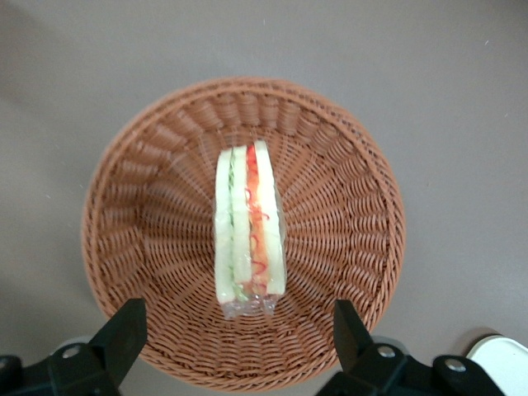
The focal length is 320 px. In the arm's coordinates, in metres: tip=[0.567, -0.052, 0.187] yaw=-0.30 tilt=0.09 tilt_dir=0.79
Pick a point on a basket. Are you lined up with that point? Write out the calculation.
Basket: pixel (347, 248)
Going straight down, the gripper lands at: (244, 272)
Error right in the picture ~ 0.105 m
Error up in the picture ~ -0.011 m, ignoring height (the point only appears above the landing spot because of the viewpoint)
Picture right, in the arm's axes = (cos(yaw), sin(yaw)) = (cos(-0.30), sin(-0.30)) = (0.955, -0.296)
Picture up, in the arm's axes = (-sin(yaw), cos(yaw)) = (0.296, 0.955)
Move = error right * picture right + error up * picture up = 0.105 * (0.955, -0.296) + (-0.011) * (0.296, 0.955) = (0.097, -0.042) m
Goal = tip + move = (0.567, -0.052) + (0.097, -0.042) = (0.664, -0.094) m
Length of the move = sqrt(0.097**2 + (-0.042)**2) = 0.106 m
Lined up (within 0.02 m)? 0.106 >= 0.02, so no
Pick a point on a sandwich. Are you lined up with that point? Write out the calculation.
Sandwich: pixel (250, 231)
Going straight down, the gripper lands at: (244, 272)
Error right in the picture ~ 0.004 m
Error up in the picture ~ 0.025 m
Picture right, in the arm's axes = (cos(yaw), sin(yaw)) = (cos(-0.30), sin(-0.30)) = (0.955, -0.296)
Picture up, in the arm's axes = (-sin(yaw), cos(yaw)) = (0.296, 0.955)
Move = error right * picture right + error up * picture up = 0.004 * (0.955, -0.296) + 0.025 * (0.296, 0.955) = (0.011, 0.023) m
Goal = tip + move = (0.567, -0.052) + (0.011, 0.023) = (0.578, -0.029) m
Length of the move = sqrt(0.011**2 + 0.023**2) = 0.025 m
Lined up (within 0.02 m)? 0.025 >= 0.02, so no
